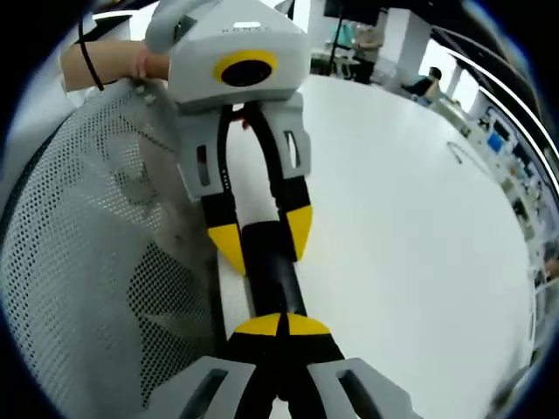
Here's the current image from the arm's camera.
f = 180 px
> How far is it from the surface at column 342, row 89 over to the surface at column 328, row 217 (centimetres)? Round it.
51
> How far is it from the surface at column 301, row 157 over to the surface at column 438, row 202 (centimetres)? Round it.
27
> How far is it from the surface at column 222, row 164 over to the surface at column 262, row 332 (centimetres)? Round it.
10
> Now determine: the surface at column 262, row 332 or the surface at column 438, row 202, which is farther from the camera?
surface at column 438, row 202
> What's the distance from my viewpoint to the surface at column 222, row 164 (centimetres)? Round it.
11
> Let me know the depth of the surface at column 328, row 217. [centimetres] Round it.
19
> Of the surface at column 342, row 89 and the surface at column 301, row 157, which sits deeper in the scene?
surface at column 342, row 89
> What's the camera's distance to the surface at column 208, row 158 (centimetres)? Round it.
10
